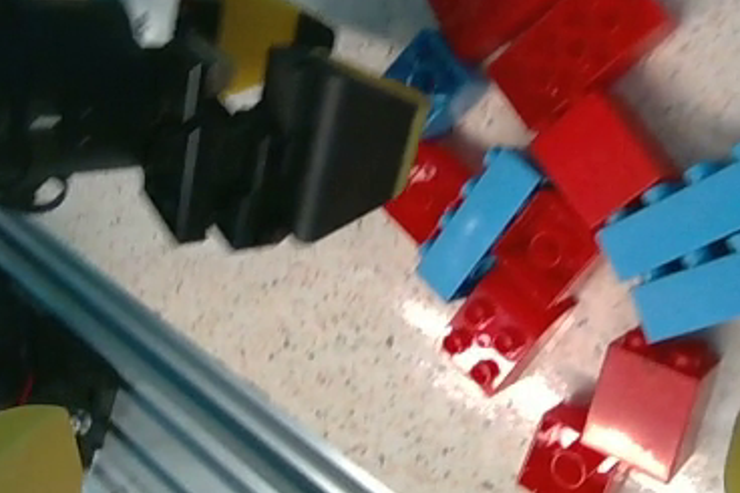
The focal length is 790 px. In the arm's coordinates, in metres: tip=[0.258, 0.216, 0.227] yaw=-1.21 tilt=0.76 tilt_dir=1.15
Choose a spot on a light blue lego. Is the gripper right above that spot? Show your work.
Light blue lego: pixel (728, 198)
Going straight down, the gripper lands at: (728, 282)
Offset right in the image: about 0.001 m
Offset up in the image: about 0.026 m
Image right, in the arm's axes = (cos(yaw), sin(yaw)) = (cos(-1.21), sin(-1.21)) = (0.353, -0.936)
Image up, in the arm's axes = (-sin(yaw), cos(yaw)) = (0.936, 0.353)
Move = offset right * image right + offset up * image up = 0.001 * (0.353, -0.936) + 0.026 * (0.936, 0.353) = (0.025, 0.008) m
Goal = tip + move = (0.258, 0.216) + (0.025, 0.008) = (0.283, 0.224) m
Distance to move = sqrt(0.025^2 + 0.008^2) = 0.026 m
Lined up (within 0.02 m)? 0.026 >= 0.02, so no
